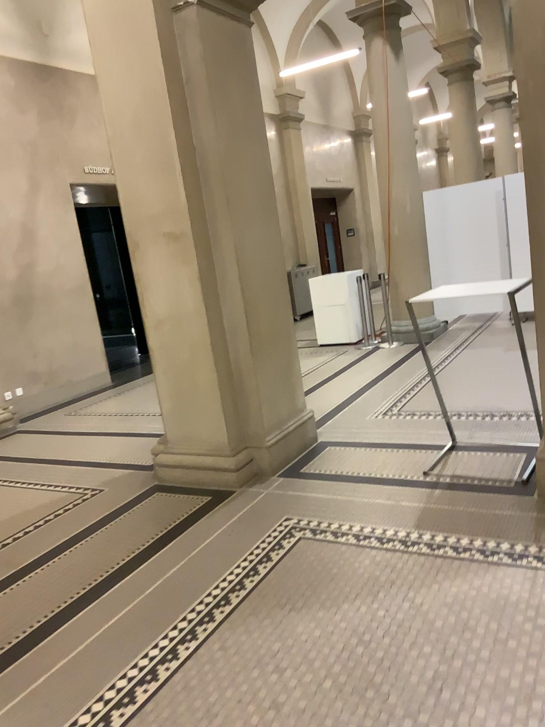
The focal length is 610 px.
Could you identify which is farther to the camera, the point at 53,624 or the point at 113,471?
the point at 113,471

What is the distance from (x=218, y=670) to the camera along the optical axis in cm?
229

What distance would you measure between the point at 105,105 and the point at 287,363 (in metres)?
2.13

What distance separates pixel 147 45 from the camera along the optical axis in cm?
362

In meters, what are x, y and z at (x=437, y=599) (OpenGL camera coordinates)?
(0.69, -1.01, -2.53)

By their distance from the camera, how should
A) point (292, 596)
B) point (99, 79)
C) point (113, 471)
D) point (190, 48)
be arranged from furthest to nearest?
point (113, 471) > point (99, 79) > point (190, 48) > point (292, 596)

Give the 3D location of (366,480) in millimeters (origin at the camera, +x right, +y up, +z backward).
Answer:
(607, -795, -3881)

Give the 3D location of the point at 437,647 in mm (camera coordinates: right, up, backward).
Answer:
(612, -1076, -2238)

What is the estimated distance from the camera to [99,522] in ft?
12.5

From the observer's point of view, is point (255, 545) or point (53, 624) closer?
point (53, 624)

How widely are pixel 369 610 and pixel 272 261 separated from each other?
8.20ft

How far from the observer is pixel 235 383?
4.09m

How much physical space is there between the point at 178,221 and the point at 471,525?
248 centimetres

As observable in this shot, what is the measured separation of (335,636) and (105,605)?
3.76 feet

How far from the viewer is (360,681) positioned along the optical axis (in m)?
2.12

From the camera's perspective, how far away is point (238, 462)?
412 cm

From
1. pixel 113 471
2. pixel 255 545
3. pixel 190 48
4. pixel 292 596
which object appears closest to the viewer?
pixel 292 596

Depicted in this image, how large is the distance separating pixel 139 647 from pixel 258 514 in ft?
4.02

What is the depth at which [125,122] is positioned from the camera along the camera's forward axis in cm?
387

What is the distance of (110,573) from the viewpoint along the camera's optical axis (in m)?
3.15

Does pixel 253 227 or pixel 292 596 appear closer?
pixel 292 596

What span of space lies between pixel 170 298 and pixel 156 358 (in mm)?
434

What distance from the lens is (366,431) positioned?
4773mm
